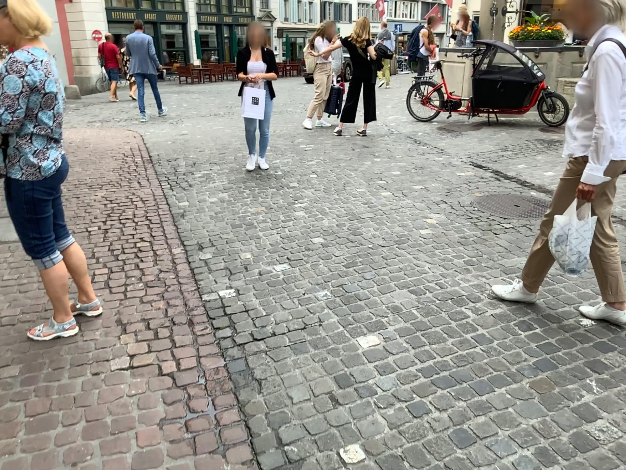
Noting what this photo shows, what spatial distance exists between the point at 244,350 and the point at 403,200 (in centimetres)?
253

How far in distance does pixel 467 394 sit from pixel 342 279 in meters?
1.22

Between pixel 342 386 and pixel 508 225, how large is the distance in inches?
92.9

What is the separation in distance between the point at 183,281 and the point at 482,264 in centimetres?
191

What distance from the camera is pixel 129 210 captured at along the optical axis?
476 cm

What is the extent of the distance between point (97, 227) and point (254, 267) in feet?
5.44

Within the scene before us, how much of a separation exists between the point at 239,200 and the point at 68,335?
241cm

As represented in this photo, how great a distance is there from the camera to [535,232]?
387 centimetres

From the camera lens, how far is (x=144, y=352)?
8.47 feet

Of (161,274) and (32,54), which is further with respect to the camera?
(161,274)

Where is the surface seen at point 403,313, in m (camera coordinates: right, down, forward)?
(0.52, 0.42, 2.80)

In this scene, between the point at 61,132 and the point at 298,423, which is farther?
the point at 61,132

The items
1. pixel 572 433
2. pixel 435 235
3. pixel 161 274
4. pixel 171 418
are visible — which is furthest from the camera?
pixel 435 235

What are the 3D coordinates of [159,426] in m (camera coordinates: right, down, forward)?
(-0.60, 0.77, 2.09)

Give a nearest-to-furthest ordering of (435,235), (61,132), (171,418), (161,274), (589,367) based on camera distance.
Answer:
(171,418), (589,367), (61,132), (161,274), (435,235)

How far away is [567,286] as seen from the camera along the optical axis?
2.93 meters

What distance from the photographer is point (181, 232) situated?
4.19m

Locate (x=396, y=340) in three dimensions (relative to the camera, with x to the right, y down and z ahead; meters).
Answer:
(0.44, 0.52, 2.57)

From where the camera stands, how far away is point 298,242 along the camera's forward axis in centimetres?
384

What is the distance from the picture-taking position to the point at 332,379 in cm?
233

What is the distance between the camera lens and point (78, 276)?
106 inches

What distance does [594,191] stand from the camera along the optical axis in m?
2.34

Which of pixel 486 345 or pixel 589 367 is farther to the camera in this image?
pixel 486 345
